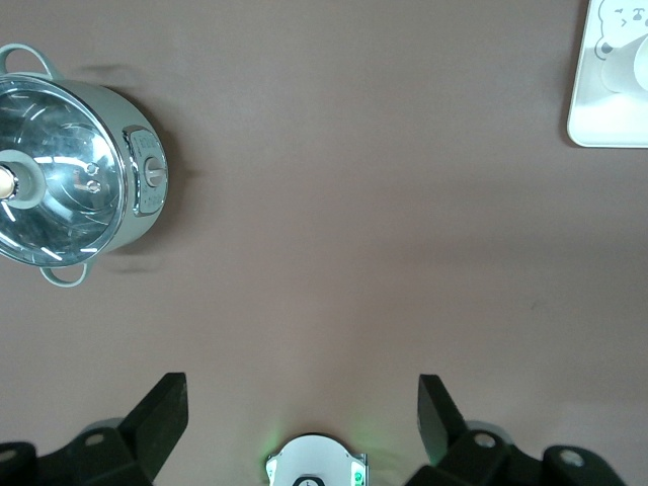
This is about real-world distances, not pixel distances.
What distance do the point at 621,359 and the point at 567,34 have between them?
52.8 centimetres

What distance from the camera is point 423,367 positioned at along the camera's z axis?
68.5cm

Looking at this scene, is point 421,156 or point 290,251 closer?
point 421,156

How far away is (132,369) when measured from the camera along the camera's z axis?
2.367 ft

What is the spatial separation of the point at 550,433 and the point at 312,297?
50.3 centimetres

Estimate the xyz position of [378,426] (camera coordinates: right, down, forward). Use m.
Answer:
(0.094, 0.333, 0.725)

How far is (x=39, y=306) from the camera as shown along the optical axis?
697 millimetres

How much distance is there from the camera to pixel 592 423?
69.8cm

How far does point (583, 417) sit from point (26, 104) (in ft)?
3.254

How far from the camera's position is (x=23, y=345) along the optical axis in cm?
72.1

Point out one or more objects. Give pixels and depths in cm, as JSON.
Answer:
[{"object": "pot", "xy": [71, 197], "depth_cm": 57.2}]

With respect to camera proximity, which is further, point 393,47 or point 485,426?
point 485,426

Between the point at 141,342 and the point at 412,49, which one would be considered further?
the point at 141,342

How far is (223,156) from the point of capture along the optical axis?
607 mm

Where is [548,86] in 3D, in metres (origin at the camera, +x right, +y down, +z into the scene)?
(0.315, -0.229, 0.555)

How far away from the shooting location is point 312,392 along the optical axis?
0.713 meters

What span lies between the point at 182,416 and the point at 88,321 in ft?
2.201

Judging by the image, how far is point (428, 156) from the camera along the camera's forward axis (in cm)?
58.9
